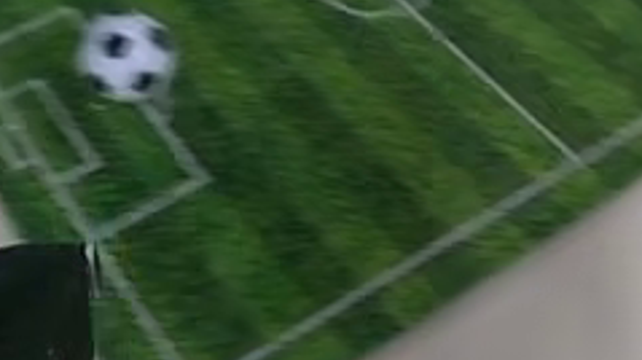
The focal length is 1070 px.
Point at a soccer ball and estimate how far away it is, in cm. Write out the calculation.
Pixel: (124, 57)
Edge pixels: (79, 57), (175, 57)
Span in pixels = 175 - 79 = 96 px
Actual span ≈ 2.5 cm
Depth = focal length * actual span / span in pixels = 1070 * 2.5 / 96 = 27.9 cm
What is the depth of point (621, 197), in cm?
24.8
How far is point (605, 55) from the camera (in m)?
0.277
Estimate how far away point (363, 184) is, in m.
0.251
